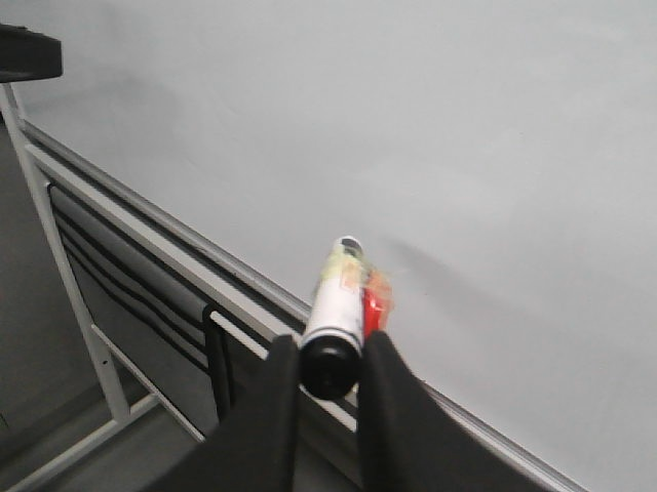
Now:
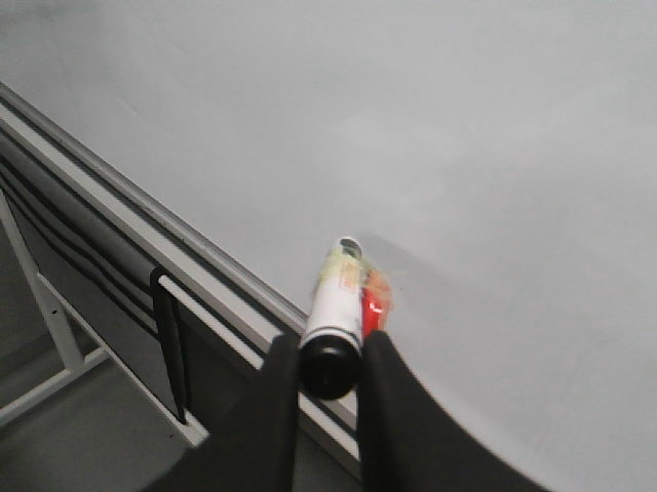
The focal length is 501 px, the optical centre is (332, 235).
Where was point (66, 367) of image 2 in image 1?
[113, 417]
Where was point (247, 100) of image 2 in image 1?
[291, 148]
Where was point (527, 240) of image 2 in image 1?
[528, 242]
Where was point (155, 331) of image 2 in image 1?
[206, 366]
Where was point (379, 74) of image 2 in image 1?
[398, 118]
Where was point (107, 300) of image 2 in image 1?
[160, 342]
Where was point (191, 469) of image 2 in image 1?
on the gripper
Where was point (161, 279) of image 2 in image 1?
[212, 314]
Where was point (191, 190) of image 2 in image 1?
[242, 228]
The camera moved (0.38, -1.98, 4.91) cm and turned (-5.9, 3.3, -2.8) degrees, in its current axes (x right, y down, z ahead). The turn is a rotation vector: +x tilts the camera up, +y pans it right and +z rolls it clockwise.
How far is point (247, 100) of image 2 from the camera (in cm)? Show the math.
In image 1: (291, 148)
Lens distortion: small
Corrected for the turn = (291, 148) rotated by (5.9, -3.3, 2.8) degrees = (266, 90)
Disparity in x = 266 - 247 = 19 px
Pixels from centre = 266 - 332 = -66 px
Depth = (focal length · move right - pixels from centre · move ahead) / disparity = (501 · 0.38 - (-66) · 4.91) / 19 = (190.38 - (-324.06)) / 19 = 514.44 / 19 = 27.1 cm
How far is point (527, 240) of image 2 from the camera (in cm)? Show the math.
In image 1: (528, 242)
Lens distortion: small
Corrected for the turn = (528, 242) rotated by (5.9, -3.3, 2.8) degrees = (497, 199)
Disparity in y = 199 - 240 = -41 px
Pixels from centre = 199 - 235 = -36 px
Depth = (focal length · move down - pixels from centre · move ahead) / disparity = (501 · (-1.98) - (-36) · 4.91) / (-41) = (-991.98 - (-176.76)) / (-41) = -815.22 / (-41) = 19.9 cm
